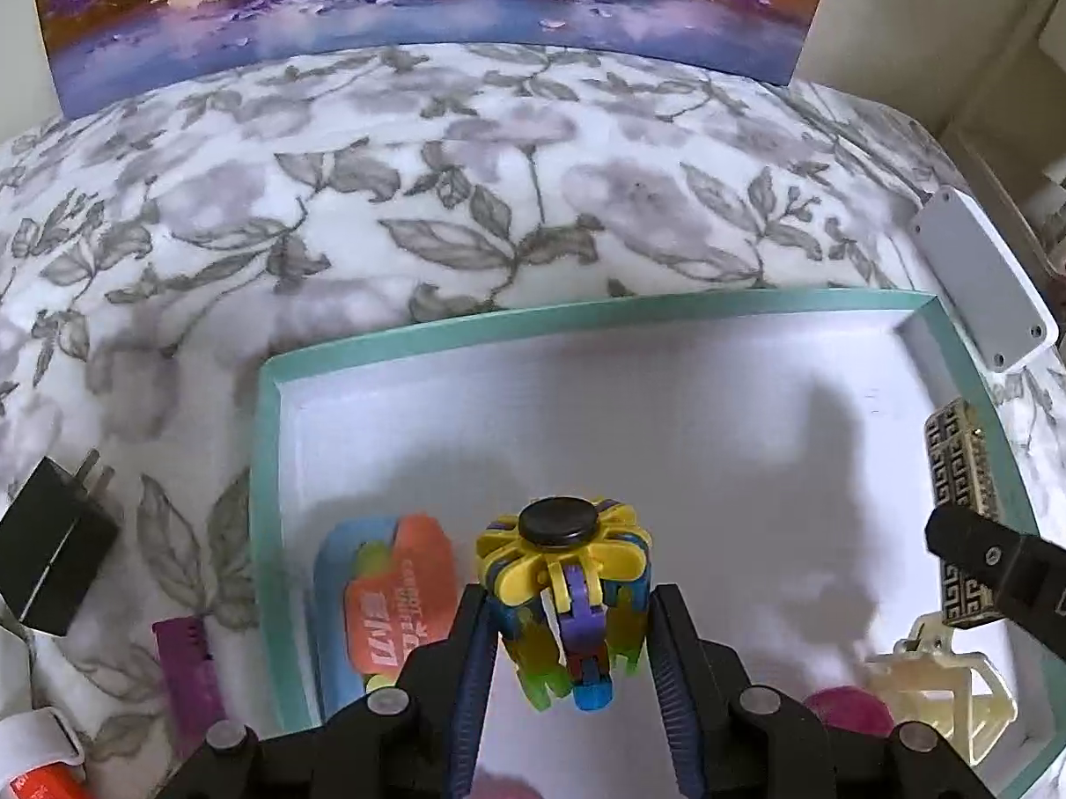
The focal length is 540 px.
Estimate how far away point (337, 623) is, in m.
0.13
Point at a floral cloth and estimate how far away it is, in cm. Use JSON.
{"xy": [385, 188], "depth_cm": 21.5}
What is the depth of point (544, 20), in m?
0.27
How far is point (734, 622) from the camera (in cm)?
16.8
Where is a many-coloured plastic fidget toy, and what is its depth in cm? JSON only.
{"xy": [570, 562], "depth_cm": 10.2}
